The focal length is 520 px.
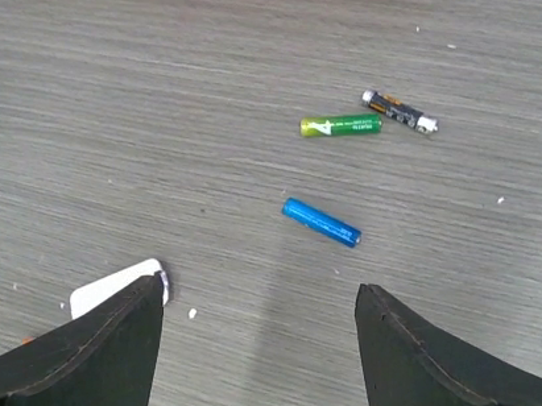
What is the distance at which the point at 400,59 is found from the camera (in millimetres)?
294

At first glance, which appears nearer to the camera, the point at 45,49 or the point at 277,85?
the point at 277,85

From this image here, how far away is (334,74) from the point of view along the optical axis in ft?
0.982

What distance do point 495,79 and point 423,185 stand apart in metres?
0.070

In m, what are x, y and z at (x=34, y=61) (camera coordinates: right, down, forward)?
(-0.156, -0.093, 0.343)

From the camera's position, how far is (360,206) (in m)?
0.277

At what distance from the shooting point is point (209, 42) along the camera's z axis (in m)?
0.321

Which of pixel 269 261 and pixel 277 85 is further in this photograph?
pixel 277 85

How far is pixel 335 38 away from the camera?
1.000 ft

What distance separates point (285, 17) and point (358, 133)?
8.9 centimetres

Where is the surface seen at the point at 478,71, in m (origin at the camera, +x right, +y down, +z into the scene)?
(0.112, -0.071, 0.284)

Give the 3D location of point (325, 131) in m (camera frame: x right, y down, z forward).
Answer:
(0.029, -0.039, 0.283)

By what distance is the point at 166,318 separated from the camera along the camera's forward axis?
0.926 feet

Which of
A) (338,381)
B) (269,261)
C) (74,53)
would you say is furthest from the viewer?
(74,53)

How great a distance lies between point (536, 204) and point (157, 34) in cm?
24.1

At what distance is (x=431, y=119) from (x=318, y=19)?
0.094 m

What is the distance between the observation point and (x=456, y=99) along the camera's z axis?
28.2cm

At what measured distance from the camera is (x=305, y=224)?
0.276m

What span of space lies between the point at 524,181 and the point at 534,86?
2.07 inches

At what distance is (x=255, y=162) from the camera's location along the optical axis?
0.295 m

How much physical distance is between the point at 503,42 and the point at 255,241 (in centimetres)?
17.3

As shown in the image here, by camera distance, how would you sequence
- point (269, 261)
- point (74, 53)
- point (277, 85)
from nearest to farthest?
point (269, 261) → point (277, 85) → point (74, 53)

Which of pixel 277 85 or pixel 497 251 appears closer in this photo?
pixel 497 251
